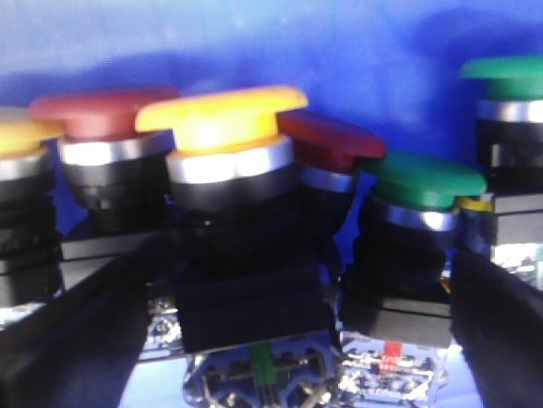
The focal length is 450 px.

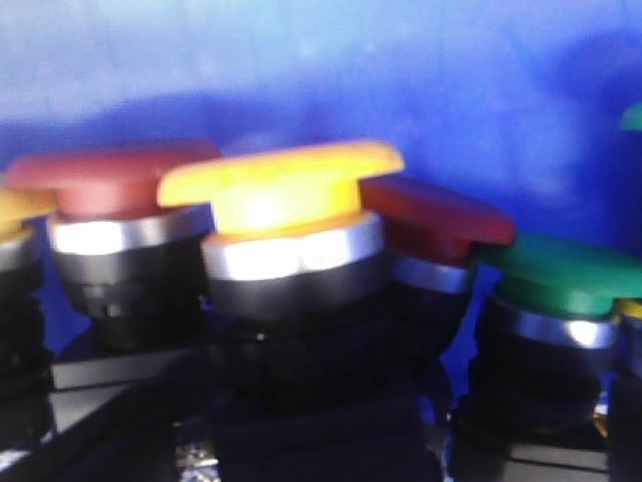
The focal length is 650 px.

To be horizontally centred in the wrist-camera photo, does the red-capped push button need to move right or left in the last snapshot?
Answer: Right.
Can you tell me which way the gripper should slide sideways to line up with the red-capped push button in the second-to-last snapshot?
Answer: Left.
